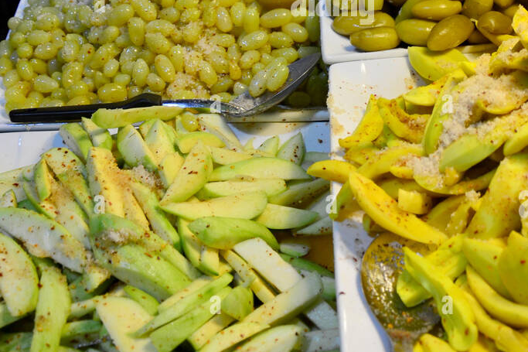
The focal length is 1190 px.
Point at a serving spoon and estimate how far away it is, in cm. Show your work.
Position in the image: (151, 100)
Edge pixels: (11, 120), (308, 76)
Apparent size = sqrt((308 - 11)^2 + (120 - 76)^2) = 300 px
Physical size: about 24.5 cm
Distance = focal length * physical size / apparent size = 1190 * 24.5 / 300 = 97.2 cm
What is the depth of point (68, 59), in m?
1.018
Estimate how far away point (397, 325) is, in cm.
74.8
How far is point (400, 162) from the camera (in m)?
0.806
